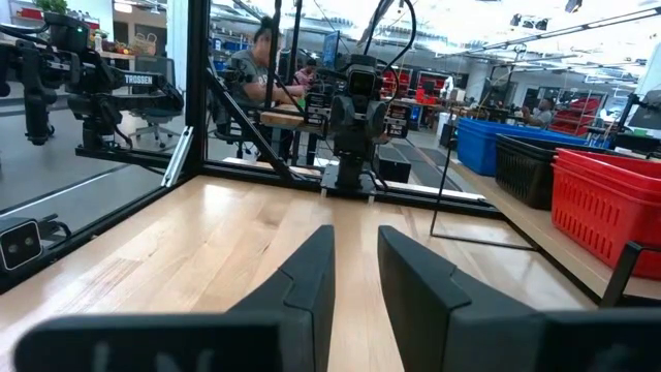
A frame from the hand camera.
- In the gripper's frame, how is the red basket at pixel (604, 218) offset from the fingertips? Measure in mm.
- right 200 mm, down 57 mm, forward 135 mm
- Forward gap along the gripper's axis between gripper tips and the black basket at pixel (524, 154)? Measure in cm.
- approximately 28 cm
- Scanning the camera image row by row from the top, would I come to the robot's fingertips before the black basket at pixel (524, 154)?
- no
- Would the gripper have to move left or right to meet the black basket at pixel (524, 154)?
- right
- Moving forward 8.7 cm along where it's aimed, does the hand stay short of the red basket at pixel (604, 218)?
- yes
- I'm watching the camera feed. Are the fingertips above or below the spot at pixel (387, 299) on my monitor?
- above
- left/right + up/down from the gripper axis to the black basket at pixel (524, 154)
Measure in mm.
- right 215 mm, down 45 mm
